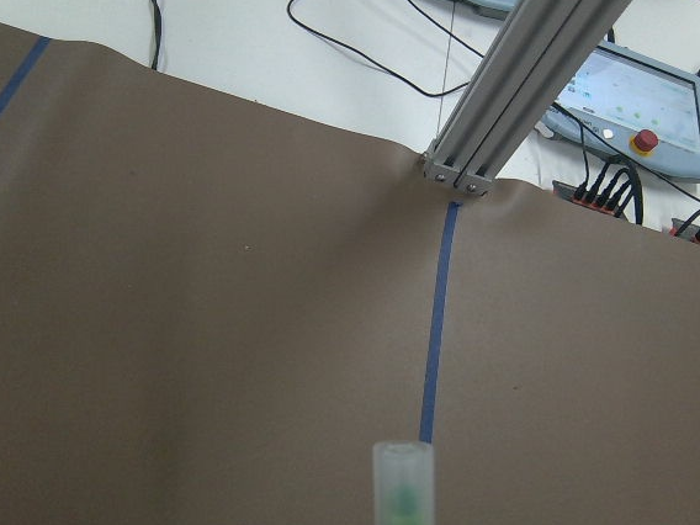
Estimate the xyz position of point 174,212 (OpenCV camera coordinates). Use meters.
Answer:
(-0.144, -0.041, 0.473)

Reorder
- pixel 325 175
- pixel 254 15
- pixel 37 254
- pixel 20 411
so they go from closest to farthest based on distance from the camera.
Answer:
pixel 20 411
pixel 37 254
pixel 325 175
pixel 254 15

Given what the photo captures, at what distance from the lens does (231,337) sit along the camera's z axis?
1.426 ft

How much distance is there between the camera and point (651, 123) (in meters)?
0.805

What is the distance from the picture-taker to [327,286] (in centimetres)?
47.4

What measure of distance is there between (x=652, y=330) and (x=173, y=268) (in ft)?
1.432

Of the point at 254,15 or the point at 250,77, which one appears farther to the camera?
the point at 254,15

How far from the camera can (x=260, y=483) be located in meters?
0.391

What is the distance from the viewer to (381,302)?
479 millimetres

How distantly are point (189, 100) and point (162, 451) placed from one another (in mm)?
311

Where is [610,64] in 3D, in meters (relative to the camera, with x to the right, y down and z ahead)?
(0.391, -0.297, 0.849)

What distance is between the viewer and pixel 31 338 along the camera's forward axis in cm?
40.1

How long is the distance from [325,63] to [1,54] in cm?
37.5

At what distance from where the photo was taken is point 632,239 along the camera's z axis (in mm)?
580

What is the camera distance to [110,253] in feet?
1.455

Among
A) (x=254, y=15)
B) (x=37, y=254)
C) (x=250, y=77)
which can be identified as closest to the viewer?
(x=37, y=254)

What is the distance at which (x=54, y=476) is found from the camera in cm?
36.5

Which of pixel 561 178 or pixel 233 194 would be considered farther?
pixel 561 178

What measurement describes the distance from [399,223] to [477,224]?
0.257 ft

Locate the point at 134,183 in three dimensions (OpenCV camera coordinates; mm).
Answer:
(-177, -66, 477)

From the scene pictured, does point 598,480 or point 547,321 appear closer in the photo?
point 598,480

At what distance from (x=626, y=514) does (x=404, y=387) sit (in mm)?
201

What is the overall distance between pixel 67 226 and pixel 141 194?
0.201ft
